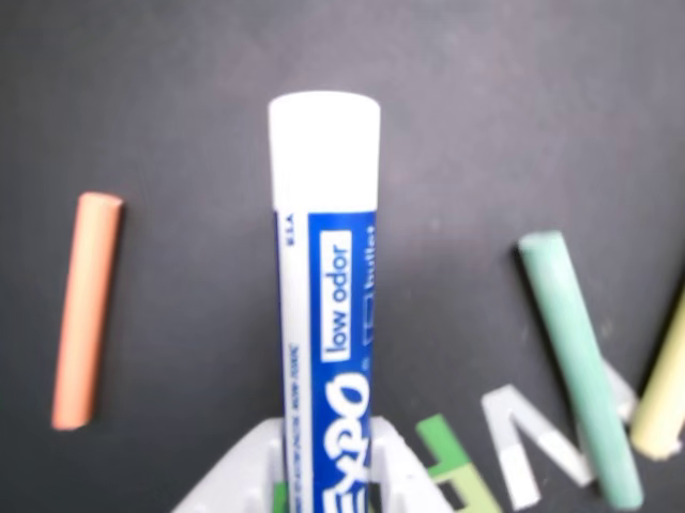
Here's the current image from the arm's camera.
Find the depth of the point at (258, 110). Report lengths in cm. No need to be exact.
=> 10 cm.
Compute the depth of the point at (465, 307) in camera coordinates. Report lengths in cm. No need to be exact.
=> 10 cm.
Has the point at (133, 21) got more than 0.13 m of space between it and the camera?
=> No.
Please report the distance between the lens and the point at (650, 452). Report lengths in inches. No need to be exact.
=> 4 in.
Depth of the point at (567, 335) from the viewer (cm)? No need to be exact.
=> 9 cm.
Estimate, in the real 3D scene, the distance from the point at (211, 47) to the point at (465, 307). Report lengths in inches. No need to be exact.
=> 4 in.
